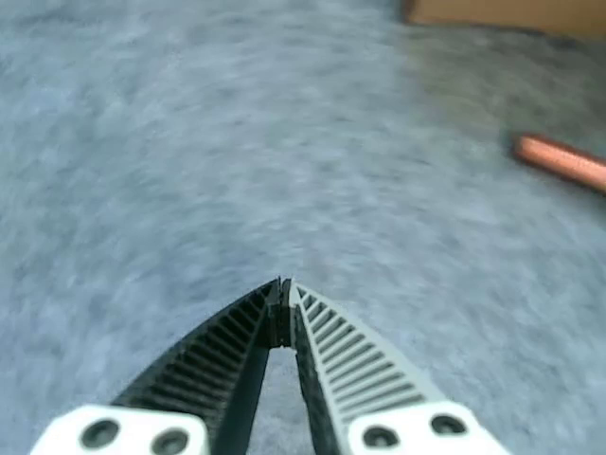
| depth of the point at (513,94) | 14.3 centimeters. |
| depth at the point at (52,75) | 15.4 centimeters. |
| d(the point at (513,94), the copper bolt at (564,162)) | 2.8 centimeters. |
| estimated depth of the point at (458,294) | 13.7 centimeters. |
